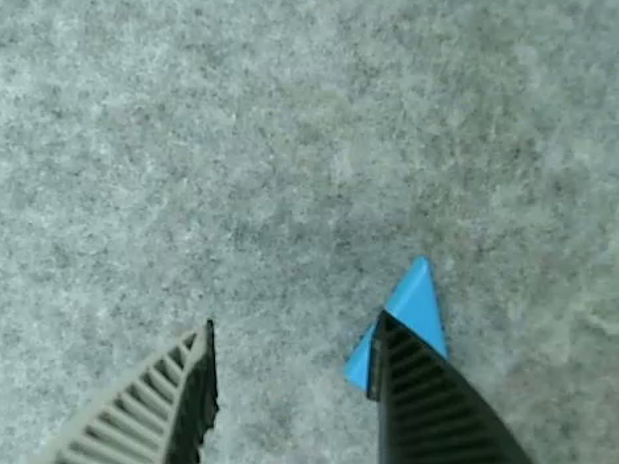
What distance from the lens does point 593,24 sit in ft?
0.48

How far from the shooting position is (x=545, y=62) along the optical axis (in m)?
0.15

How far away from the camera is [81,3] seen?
13.1 cm

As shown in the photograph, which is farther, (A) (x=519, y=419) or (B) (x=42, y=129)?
(A) (x=519, y=419)

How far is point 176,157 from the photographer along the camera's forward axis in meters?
0.14

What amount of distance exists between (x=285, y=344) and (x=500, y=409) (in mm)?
57

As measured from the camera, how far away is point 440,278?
147 millimetres

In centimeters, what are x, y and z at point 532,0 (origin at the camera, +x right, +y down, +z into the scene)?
(5.1, -5.3, 14.6)

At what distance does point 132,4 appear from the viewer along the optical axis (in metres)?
0.13

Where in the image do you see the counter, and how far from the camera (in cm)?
(122,107), 13.4 cm

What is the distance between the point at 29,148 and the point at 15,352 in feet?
0.15

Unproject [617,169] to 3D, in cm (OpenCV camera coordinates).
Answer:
(7.4, -1.5, 15.1)

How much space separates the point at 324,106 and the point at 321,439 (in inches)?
3.17

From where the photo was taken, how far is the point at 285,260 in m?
0.14

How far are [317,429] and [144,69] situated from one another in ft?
0.31

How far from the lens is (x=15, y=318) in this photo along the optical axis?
0.13 meters

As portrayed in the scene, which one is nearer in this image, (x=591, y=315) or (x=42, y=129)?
(x=42, y=129)
